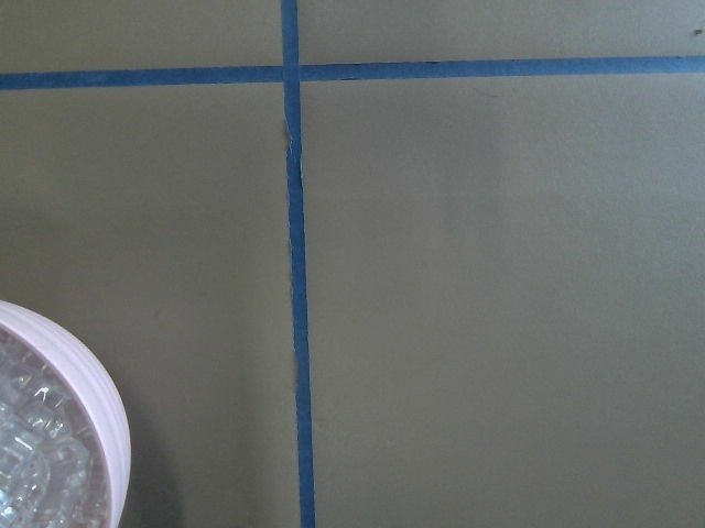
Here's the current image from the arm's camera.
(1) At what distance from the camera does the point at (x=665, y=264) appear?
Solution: 33.9 centimetres
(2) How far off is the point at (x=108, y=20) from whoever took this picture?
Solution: 31.6 centimetres
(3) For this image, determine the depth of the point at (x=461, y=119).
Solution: 32.7 centimetres
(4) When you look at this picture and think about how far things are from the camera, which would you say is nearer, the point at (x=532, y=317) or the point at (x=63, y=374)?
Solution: the point at (x=63, y=374)
